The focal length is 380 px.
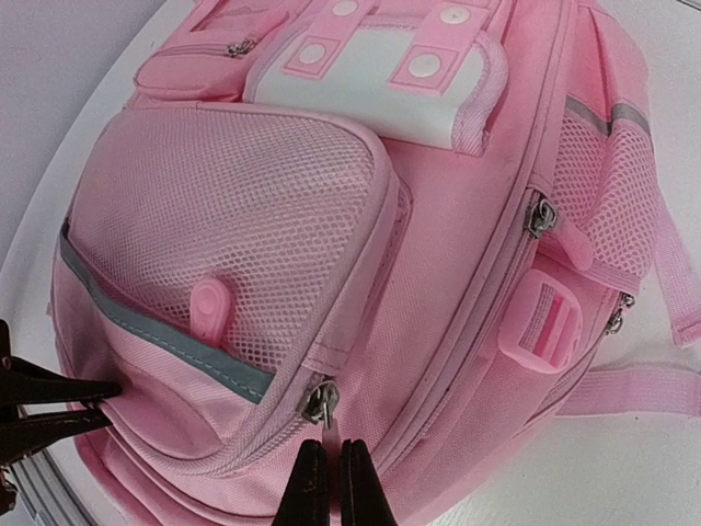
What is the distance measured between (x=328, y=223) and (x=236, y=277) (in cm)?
3.4

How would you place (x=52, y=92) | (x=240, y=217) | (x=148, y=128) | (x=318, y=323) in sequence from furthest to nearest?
1. (x=52, y=92)
2. (x=148, y=128)
3. (x=240, y=217)
4. (x=318, y=323)

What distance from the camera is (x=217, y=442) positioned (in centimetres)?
10.5

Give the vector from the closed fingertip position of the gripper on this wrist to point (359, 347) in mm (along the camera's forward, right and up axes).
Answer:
(15, 3, 26)

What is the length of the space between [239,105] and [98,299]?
9.9 cm

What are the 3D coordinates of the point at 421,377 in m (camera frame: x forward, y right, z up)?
(0.112, 0.024, -0.035)

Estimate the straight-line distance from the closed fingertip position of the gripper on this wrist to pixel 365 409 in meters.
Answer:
0.017

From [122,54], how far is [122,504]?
0.628 m

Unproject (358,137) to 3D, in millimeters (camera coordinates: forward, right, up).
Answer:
(113, 5, 39)

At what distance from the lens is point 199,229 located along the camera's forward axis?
0.127 m

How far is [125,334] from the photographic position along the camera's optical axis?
123mm

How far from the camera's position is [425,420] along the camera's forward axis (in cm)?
11.3

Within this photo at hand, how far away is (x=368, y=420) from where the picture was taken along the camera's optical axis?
11.0 centimetres

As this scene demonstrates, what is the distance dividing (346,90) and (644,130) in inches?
6.01

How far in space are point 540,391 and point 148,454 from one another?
149mm

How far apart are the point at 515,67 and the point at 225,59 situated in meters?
0.157

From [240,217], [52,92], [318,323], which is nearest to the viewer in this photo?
[318,323]

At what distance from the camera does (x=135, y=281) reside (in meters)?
0.134

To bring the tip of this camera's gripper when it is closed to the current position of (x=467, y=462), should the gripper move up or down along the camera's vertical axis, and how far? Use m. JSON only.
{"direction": "down", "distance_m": 0.027}

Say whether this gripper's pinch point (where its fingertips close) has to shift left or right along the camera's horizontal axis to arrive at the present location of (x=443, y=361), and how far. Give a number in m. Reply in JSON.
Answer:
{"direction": "right", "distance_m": 0.029}

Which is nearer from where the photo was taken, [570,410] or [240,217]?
[240,217]

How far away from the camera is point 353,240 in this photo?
0.105 metres

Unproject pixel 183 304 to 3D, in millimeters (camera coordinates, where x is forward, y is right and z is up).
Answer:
(121, -54, -14)

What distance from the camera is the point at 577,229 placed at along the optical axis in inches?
5.25

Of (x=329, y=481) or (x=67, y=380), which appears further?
(x=67, y=380)

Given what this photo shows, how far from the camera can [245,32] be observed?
20.0 centimetres
